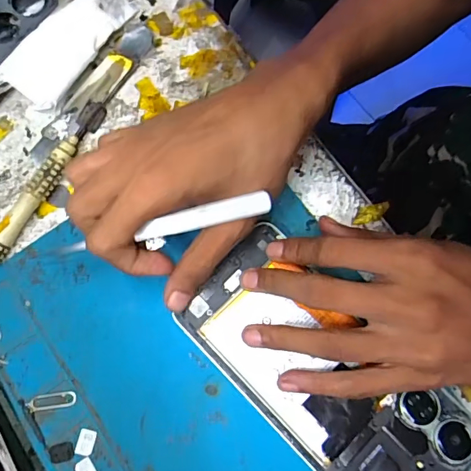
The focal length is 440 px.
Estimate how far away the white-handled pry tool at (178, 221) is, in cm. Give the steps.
Opposite edges: (59, 251), (271, 200)
Real size parallel to the image plane ~ 11.9 cm
Size in the image = sqrt((271 - 59)**2 + (251 - 200)**2) = 218 px
Depth = focal length * real size / size in the image = 440 * 11.9 / 218 = 24.0 cm
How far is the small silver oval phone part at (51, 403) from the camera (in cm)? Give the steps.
Opposite edges: (25, 405), (76, 397)
Real size parallel to the image plane ~ 2.8 cm
Size in the image = sqrt((76 - 25)**2 + (405 - 397)**2) = 52 px
Depth = focal length * real size / size in the image = 440 * 2.8 / 52 = 23.7 cm
